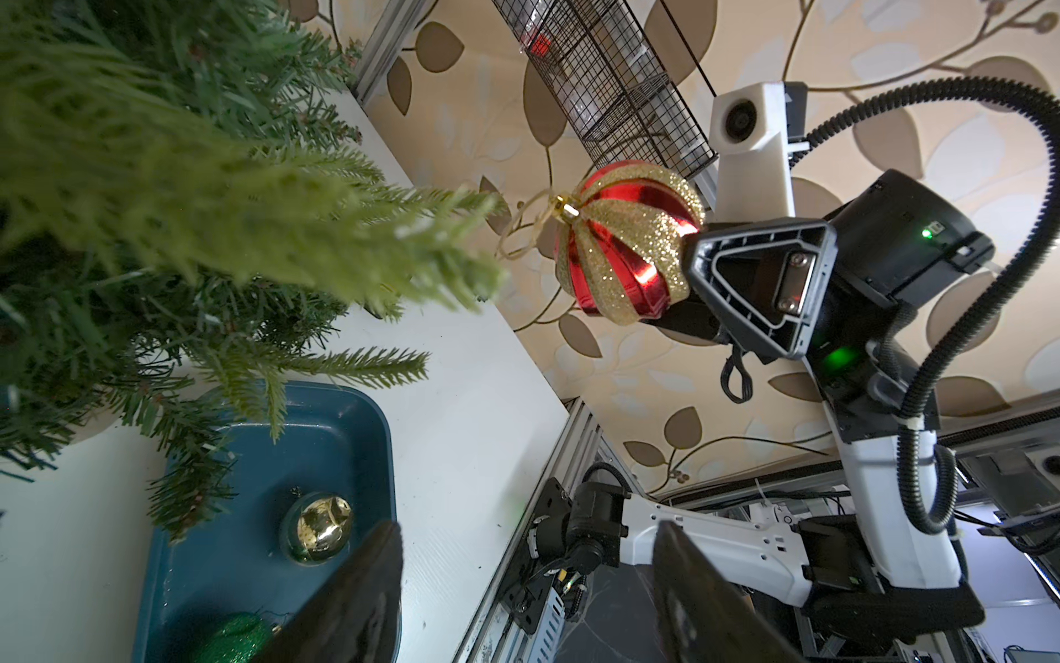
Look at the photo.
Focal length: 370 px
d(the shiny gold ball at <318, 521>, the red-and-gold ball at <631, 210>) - 34.0 cm
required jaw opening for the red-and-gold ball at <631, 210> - 5.7 cm
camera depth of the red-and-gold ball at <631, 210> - 16.5 cm
